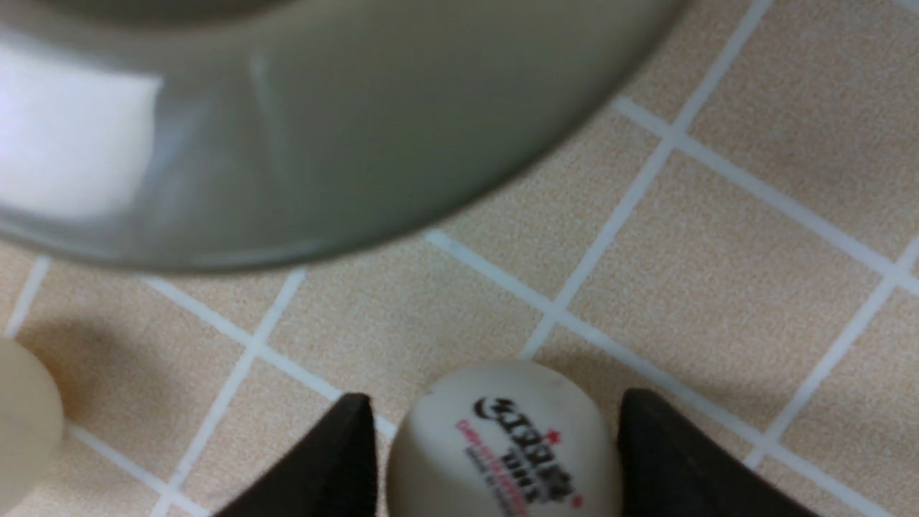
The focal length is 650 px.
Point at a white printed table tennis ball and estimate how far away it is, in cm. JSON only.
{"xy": [502, 446], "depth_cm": 9.7}
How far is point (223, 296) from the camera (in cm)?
13.4
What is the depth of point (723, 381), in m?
0.126
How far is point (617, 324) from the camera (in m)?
0.127
